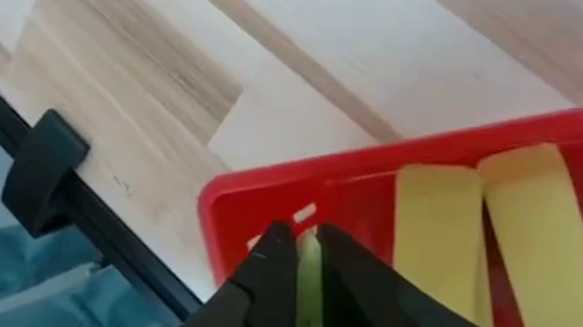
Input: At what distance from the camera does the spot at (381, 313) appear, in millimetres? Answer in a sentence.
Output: Relative to the camera, the spot at (381, 313) sits at a depth of 65mm.
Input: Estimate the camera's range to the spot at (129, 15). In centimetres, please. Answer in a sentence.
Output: The spot at (129, 15) has a depth from the camera of 17.9cm.
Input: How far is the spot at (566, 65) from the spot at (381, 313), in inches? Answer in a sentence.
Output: As the crow flies, the spot at (566, 65) to the spot at (381, 313) is 4.1in.
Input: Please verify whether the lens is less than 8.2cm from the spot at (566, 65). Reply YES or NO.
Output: NO.
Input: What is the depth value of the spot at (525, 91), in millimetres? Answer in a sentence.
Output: From where the picture was taken, the spot at (525, 91) is about 138mm away.
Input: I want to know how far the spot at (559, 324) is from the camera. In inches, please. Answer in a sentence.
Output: Relative to the camera, the spot at (559, 324) sits at a depth of 4.4in.
